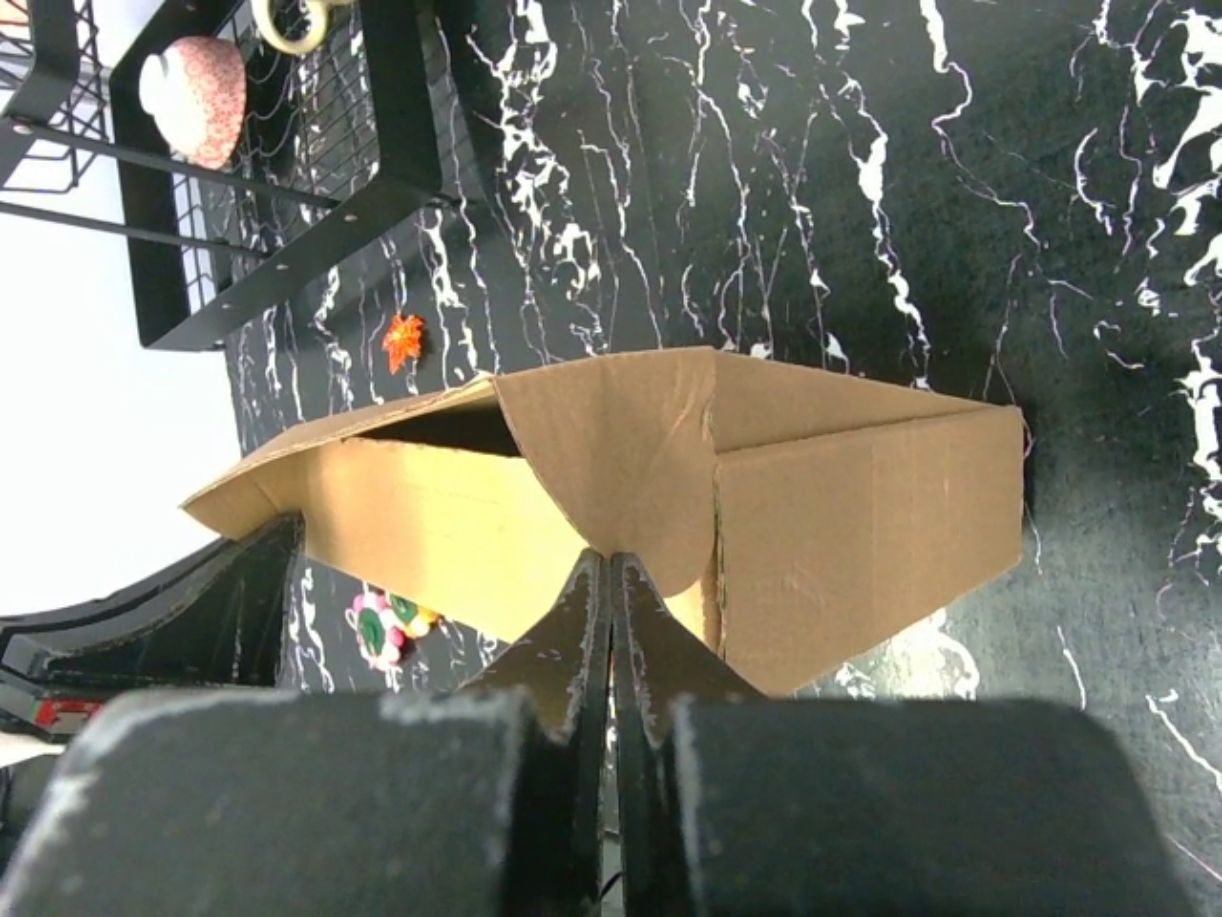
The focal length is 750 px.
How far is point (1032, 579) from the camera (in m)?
0.31
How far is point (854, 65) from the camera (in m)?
0.34
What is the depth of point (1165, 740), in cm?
28.9
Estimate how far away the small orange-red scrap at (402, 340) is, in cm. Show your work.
Actual size ≈ 3.9 cm
Edge pixels: (402, 316), (402, 365)
Apparent size = 365 - 316 = 49 px
Distance = focal length × actual size / apparent size = 750 × 3.9 / 49 = 59.7 cm
